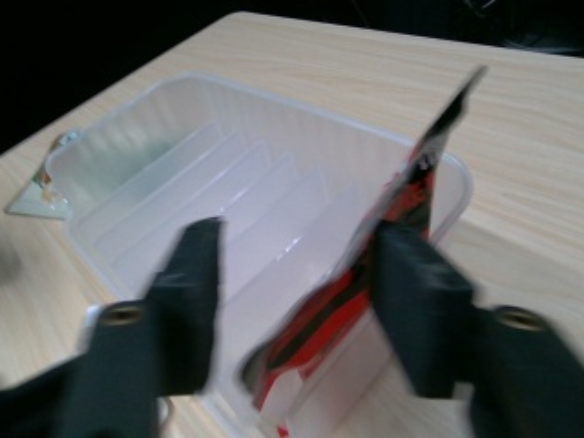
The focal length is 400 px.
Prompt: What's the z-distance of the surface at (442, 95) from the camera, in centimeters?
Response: I'd estimate 36.2 cm.

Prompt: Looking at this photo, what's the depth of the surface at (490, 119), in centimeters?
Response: Maybe 32.8 cm.

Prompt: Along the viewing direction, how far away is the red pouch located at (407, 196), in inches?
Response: I'd say 4.6 in.

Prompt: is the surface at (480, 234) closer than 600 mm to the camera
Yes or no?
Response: yes

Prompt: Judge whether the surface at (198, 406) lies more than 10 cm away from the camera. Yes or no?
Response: yes

